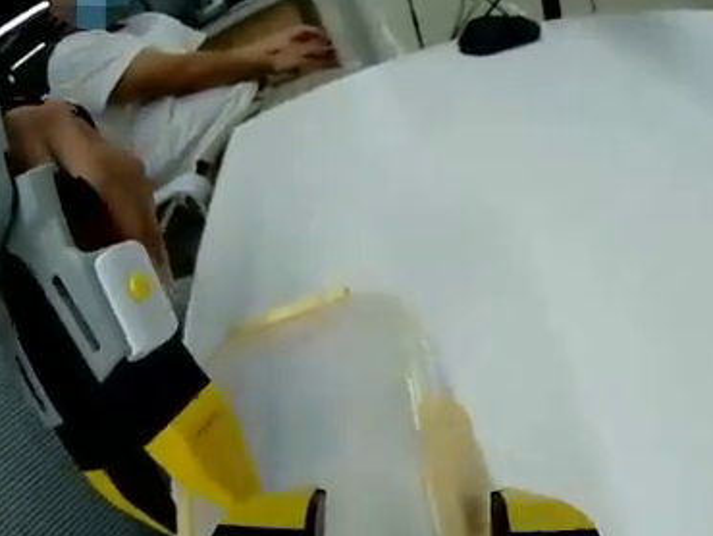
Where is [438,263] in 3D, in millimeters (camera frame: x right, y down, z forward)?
(51, -3, 251)

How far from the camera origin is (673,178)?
0.713 feet

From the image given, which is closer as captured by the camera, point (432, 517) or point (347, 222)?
point (432, 517)

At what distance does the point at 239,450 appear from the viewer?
0.365 feet

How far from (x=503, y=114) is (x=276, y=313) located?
24.8cm

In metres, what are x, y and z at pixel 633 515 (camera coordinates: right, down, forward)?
(0.121, 0.107, 0.124)

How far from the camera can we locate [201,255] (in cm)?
36.9

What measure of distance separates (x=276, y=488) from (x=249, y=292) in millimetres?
152

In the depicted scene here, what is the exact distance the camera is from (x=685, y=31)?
32.7 centimetres

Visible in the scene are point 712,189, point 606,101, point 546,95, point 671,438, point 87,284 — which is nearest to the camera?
point 87,284

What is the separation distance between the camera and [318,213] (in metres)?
0.329

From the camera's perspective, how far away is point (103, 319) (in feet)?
0.307

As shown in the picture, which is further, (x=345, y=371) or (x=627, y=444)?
(x=345, y=371)

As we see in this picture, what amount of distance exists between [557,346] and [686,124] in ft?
0.787

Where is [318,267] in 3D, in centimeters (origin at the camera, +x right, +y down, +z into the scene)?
(-2.7, -0.1, 29.1)

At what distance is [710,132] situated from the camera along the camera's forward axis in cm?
22.7

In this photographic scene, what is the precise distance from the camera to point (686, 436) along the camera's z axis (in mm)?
132

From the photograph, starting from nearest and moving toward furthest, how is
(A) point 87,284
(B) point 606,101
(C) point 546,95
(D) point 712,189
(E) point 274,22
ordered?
(A) point 87,284 → (D) point 712,189 → (B) point 606,101 → (C) point 546,95 → (E) point 274,22

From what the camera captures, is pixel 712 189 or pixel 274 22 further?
pixel 274 22

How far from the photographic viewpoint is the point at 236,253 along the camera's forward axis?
0.344 metres

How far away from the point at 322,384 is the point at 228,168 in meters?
0.317

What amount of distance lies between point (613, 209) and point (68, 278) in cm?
27.9

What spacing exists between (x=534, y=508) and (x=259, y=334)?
225 millimetres
